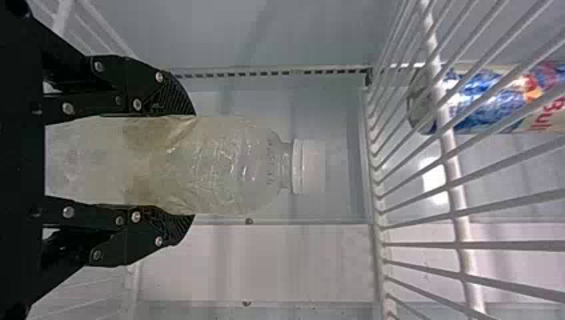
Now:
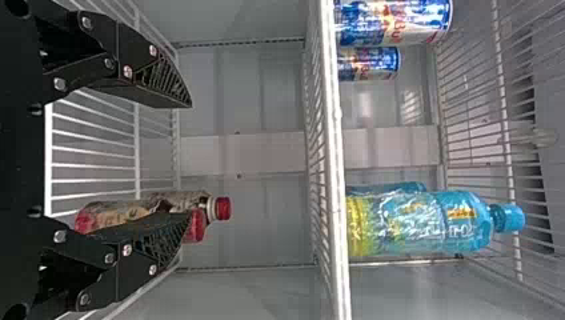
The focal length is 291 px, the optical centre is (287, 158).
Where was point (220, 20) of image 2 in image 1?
[232, 25]
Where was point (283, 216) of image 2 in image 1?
out of view
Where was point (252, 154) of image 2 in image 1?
[273, 262]
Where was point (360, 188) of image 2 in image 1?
out of view
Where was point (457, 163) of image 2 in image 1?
out of view
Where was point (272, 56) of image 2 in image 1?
[312, 97]
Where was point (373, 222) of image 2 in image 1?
out of view
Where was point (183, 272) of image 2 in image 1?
out of view
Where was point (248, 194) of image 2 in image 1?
out of view
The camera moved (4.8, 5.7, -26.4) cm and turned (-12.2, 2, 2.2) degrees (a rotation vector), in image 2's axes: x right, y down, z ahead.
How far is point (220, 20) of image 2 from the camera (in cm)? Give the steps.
In image 1: (232, 25)
Lens distortion: small
With the camera's turn undone = (232, 25) rotated by (12.2, -2, -2.2) degrees = (206, -58)
Shift in y = -58 − 20 = -78 px
Pixels from centre = -58 − 158 = -216 px
Depth = (focal length × move down − pixels from centre × move ahead) ÷ shift = (291 × 5.7 − (-216) × (-26.4)) ÷ (-78) = (1658.7 − 5702.4) ÷ (-78) = -4043.7 ÷ (-78) = 51.8 cm
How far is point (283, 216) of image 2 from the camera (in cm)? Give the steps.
In image 1: out of view, so can't triangulate
Depth ≈ 61.2 cm
